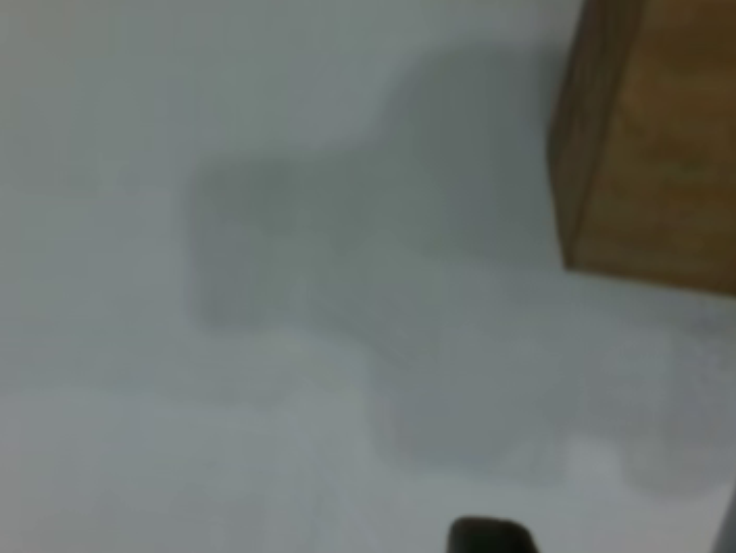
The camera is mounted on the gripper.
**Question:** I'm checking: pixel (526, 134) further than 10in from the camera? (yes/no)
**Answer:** no

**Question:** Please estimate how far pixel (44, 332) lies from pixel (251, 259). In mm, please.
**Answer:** approx. 31mm

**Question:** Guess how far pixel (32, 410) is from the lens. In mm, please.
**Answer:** approx. 175mm

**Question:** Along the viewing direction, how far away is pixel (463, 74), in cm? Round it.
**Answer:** approx. 15cm

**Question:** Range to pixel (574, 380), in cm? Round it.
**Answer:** approx. 17cm

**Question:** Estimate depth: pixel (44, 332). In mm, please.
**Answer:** approx. 168mm

